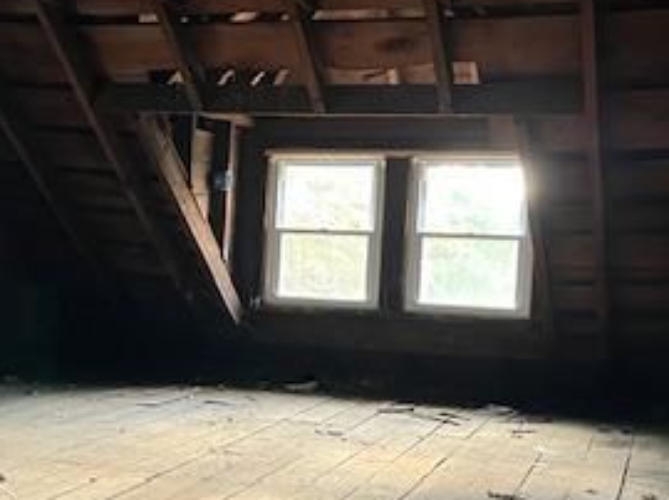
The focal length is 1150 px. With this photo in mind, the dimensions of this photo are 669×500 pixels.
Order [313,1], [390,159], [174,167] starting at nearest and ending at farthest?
[313,1], [174,167], [390,159]

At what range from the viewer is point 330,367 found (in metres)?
7.21

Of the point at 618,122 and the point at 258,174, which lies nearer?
the point at 618,122

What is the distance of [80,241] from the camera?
6.50 metres

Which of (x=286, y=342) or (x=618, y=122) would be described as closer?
(x=618, y=122)

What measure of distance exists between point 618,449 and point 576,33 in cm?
194

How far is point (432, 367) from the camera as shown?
7.05 metres

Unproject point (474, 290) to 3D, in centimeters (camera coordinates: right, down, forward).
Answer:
(80, 24, 687)

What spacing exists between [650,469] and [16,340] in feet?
12.4

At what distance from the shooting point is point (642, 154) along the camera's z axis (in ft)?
16.9

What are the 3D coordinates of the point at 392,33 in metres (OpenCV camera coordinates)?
(0.23, -0.90, 4.87)

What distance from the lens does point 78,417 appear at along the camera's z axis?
5.48 meters

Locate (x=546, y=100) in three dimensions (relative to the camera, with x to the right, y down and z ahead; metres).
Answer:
(0.84, -0.61, 4.86)

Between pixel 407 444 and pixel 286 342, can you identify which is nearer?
pixel 407 444

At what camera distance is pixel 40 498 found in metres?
3.75

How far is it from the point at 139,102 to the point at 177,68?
28cm

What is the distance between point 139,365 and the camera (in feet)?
24.1

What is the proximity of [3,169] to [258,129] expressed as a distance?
164cm

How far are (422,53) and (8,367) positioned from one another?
11.2ft

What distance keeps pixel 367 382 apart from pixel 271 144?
157 centimetres

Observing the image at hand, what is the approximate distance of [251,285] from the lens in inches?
282

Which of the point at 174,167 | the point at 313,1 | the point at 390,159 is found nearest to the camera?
the point at 313,1

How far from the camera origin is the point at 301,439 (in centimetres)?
521
